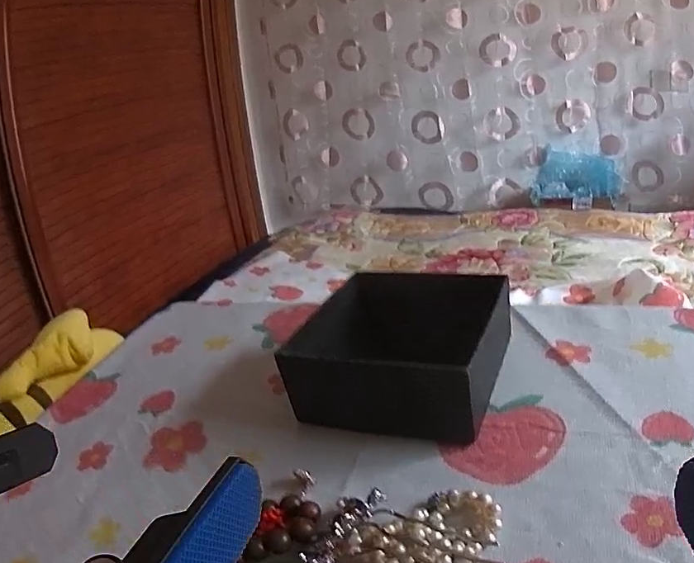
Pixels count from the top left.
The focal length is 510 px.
what is the distance from camera to the surface at 250,121 minus the distance to the surface at 479,546
Give it in cm.
The surface at 250,121 sits 222.8 cm further back.
Report the point-to-point distance between the surface at 250,121 and the surface at 591,530. Give it in cm.
They're about 249.3 cm apart.
How far does the surface at 434,102 lie from the point of view of this shot, in cm?
That's 209.0 cm.
